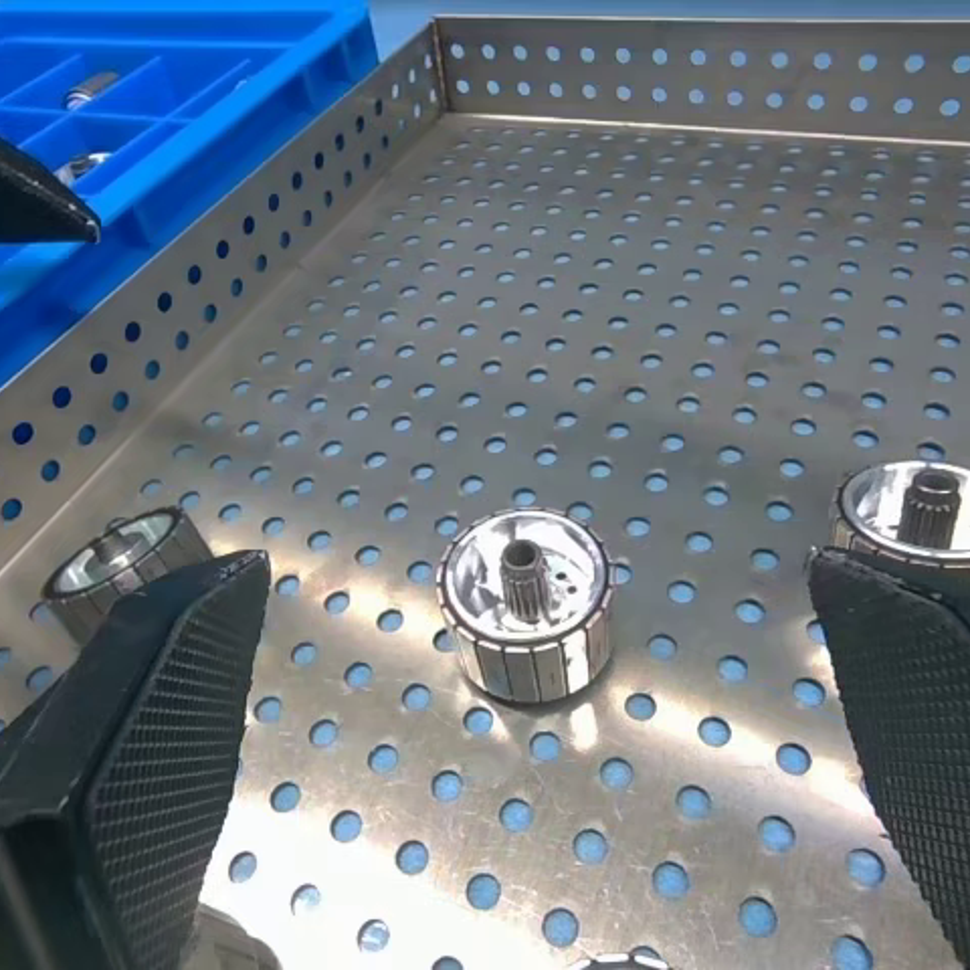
Input: the roller how wide
Output: ~3.7cm
